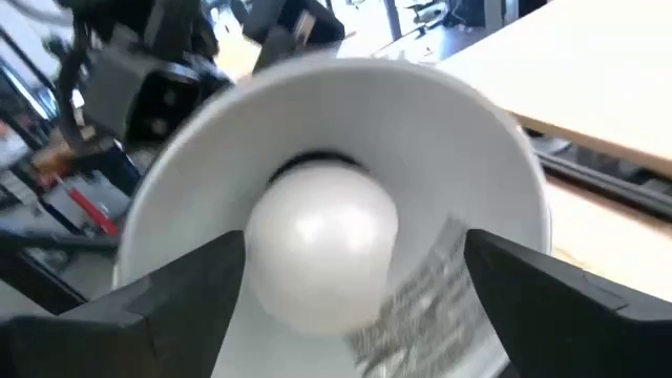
is the white lightbulb at 320,257 on the gripper's right side Answer: nope
